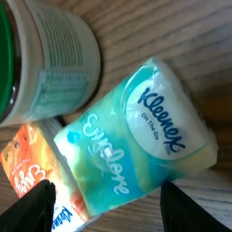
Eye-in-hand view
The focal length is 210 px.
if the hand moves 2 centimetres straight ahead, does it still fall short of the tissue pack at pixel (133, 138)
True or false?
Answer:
false
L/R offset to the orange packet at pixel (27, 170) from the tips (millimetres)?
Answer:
Roughly 54 millimetres to the left for the orange packet at pixel (27, 170).
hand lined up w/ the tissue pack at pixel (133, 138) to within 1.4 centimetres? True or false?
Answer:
false
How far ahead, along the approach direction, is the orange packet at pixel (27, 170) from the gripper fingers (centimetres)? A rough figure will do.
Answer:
3 centimetres or so.
